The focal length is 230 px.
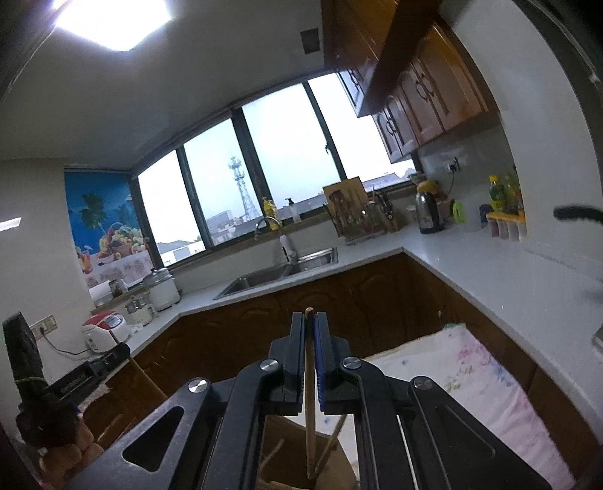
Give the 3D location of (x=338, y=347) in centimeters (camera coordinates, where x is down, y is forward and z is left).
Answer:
(3.7, 9.0, -1.4)

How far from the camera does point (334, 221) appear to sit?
1407 mm

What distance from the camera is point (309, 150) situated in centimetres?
159.1

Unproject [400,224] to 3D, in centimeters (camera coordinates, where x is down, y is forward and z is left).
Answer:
(-21.5, 141.7, -63.0)

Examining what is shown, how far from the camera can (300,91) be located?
1487 mm

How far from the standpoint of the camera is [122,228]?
1.577 metres

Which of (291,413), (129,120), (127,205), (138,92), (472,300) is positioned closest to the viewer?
(291,413)

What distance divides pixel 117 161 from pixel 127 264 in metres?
0.960

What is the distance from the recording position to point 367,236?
4.572ft

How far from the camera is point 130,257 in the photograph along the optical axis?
160.8cm

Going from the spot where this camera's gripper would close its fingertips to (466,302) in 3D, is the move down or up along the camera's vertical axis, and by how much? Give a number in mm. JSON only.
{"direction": "down", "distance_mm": 78}

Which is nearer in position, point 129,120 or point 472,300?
point 472,300

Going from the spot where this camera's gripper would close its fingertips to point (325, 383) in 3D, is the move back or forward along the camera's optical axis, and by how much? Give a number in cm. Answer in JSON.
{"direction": "back", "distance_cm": 5.8}

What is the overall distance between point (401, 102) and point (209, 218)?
1.623m

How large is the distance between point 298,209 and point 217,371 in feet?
4.108

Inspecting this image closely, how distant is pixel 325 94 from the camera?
1.473m

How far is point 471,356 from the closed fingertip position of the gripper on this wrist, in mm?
398

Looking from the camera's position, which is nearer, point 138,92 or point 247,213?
point 138,92

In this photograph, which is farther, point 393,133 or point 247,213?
point 247,213

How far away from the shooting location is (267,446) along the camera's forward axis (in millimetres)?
198

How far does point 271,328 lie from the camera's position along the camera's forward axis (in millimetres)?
1176

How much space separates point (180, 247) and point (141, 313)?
813mm

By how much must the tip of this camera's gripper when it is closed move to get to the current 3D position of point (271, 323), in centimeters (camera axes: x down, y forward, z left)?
(30.9, 104.4, 17.7)

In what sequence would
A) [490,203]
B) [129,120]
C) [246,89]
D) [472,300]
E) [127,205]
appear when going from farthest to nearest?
[127,205] > [246,89] > [129,120] > [490,203] > [472,300]

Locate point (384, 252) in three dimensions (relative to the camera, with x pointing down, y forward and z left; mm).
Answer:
(-25, 1053, -377)

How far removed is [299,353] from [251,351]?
4.166ft

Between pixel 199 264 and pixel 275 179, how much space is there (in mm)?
904
